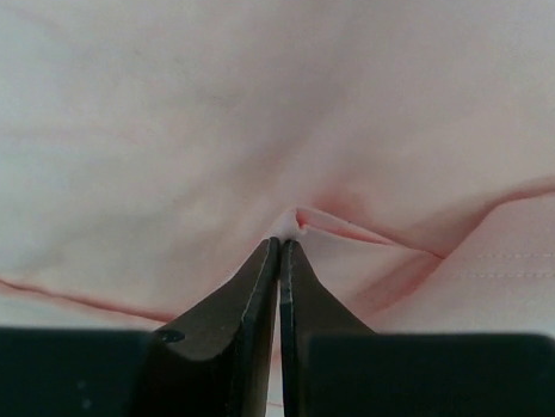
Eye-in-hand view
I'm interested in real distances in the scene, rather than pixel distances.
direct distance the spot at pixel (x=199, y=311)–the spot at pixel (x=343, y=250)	9 cm
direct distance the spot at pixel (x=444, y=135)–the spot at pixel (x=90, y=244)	15 cm
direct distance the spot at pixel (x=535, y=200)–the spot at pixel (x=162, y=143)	13 cm
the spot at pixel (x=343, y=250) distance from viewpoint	17 cm
